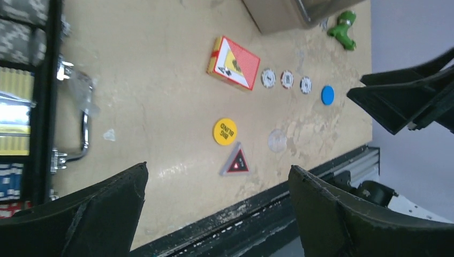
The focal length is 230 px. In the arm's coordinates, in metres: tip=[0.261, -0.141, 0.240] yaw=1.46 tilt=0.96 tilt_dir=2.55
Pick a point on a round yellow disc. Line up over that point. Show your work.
Round yellow disc: at (224, 129)
Where the gripper would land: (137, 141)
Error right in the image ~ 0.151 m
Error up in the image ~ 0.016 m
Image right, in the arm's axes = (cos(yaw), sin(yaw)) = (cos(1.46), sin(1.46)) = (0.111, 0.994)
Image up, in the arm's axes = (-sin(yaw), cos(yaw)) = (-0.994, 0.111)
Move = error right * image right + error up * image up = 0.151 * (0.111, 0.994) + 0.016 * (-0.994, 0.111) = (0.001, 0.152) m
New position = tip + move = (0.261, -0.141) + (0.001, 0.152) = (0.262, 0.011) m
Distance to move = sqrt(0.001**2 + 0.152**2) = 0.152 m
Already lined up (within 0.02 m)? 0.152 >= 0.02, so no
